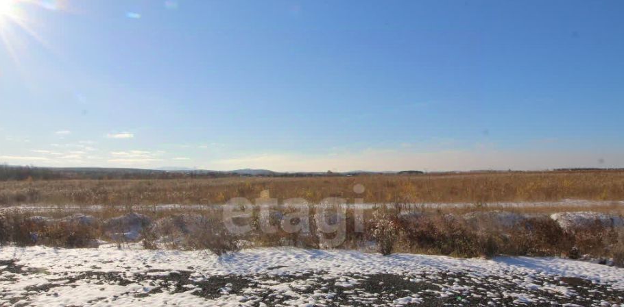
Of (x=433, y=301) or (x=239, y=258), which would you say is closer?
(x=433, y=301)

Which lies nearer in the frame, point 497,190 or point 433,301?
point 433,301

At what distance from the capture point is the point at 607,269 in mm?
8535

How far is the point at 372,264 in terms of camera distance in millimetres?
8752

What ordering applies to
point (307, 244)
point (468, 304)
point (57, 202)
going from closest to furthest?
1. point (468, 304)
2. point (307, 244)
3. point (57, 202)

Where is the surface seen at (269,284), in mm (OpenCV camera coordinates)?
(-756, 2264, 7234)

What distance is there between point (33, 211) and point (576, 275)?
1889 cm

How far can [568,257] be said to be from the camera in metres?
10.1

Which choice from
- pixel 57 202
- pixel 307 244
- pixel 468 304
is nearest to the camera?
pixel 468 304

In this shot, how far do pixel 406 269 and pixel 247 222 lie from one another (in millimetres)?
5848

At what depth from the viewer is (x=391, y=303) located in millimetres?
6270

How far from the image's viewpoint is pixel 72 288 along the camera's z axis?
6.78 m

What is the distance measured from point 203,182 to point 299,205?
2958 cm

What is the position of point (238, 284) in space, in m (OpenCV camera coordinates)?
(-1.29, 2.27, 7.19)

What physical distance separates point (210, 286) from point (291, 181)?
3433 cm

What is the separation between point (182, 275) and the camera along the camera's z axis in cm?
781

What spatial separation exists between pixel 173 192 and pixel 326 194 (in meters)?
11.9

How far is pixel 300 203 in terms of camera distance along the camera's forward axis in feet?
52.8

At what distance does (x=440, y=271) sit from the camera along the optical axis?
8.11 m

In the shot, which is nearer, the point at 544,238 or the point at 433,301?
the point at 433,301

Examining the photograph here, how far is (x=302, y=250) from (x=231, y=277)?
2.83 m

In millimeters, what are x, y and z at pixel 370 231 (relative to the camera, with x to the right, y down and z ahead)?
(1605, 2183, 11675)

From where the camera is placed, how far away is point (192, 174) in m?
71.3
